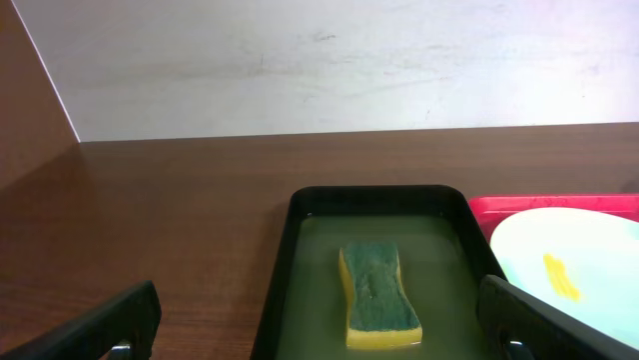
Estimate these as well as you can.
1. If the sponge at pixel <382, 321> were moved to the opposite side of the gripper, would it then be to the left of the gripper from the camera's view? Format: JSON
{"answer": "yes"}
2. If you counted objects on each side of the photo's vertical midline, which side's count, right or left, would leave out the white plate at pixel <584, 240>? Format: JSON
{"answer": "left"}
